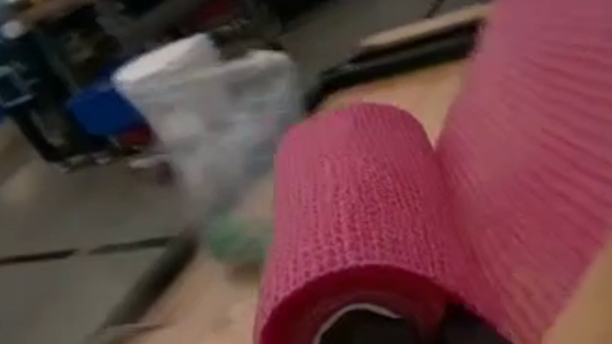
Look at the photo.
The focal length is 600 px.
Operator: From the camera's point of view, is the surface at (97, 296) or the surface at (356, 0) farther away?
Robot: surface at (356, 0)
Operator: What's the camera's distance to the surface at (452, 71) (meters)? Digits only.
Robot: 0.7
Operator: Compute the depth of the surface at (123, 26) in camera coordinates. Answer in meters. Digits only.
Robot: 3.5
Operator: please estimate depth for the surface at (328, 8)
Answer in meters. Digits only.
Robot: 4.8
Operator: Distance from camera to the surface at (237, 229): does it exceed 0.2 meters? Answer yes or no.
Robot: yes
